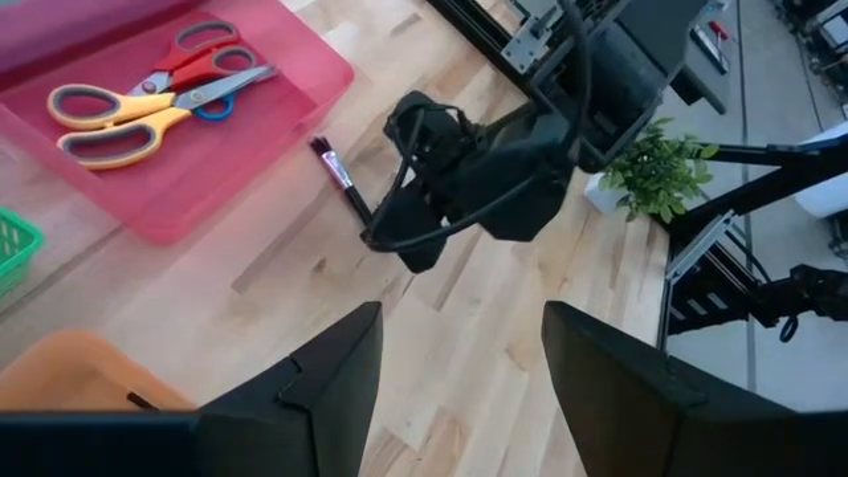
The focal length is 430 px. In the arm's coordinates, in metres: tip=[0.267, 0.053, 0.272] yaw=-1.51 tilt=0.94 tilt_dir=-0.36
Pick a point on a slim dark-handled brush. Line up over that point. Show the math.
Slim dark-handled brush: pixel (319, 145)
Where the gripper would land: (260, 414)
Gap right in the picture ≈ 0.013 m
Gap up in the picture ≈ 0.268 m
Picture right, in the arm's axes = (cos(yaw), sin(yaw)) = (cos(-1.51), sin(-1.51)) = (0.061, -0.998)
Picture up, in the arm's axes = (-sin(yaw), cos(yaw)) = (0.998, 0.061)
Move = gap right * picture right + gap up * picture up = 0.013 * (0.061, -0.998) + 0.268 * (0.998, 0.061) = (0.268, 0.003) m
New position = tip + move = (0.267, 0.053) + (0.268, 0.003) = (0.535, 0.056) m
Length of the move = sqrt(0.268^2 + 0.003^2) = 0.268 m
Already lined up (within 0.02 m)? 0.268 >= 0.02, so no
